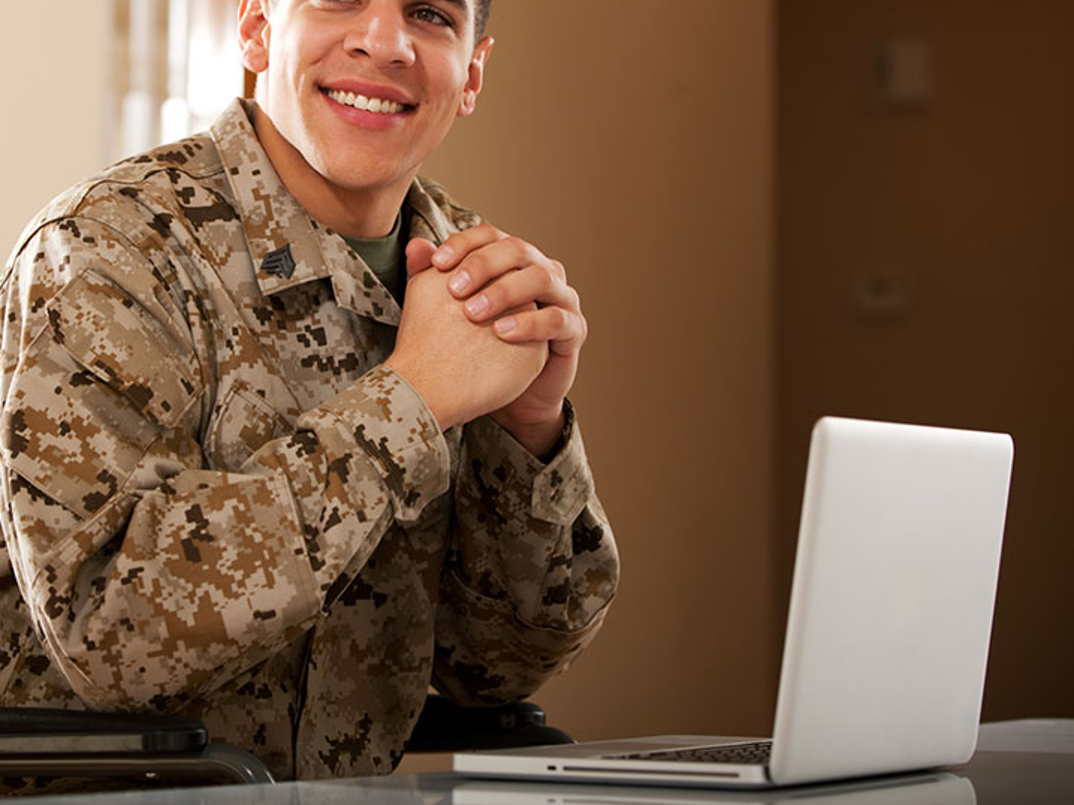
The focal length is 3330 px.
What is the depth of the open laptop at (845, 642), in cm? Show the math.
Edges: (454, 758), (973, 755)
True size ~ 36.7 cm
Size in the image = sqrt((973 - 454)**2 + (758 - 755)**2) = 519 px
Depth = focal length * true size / size in the image = 3330 * 36.7 / 519 = 235.5 cm
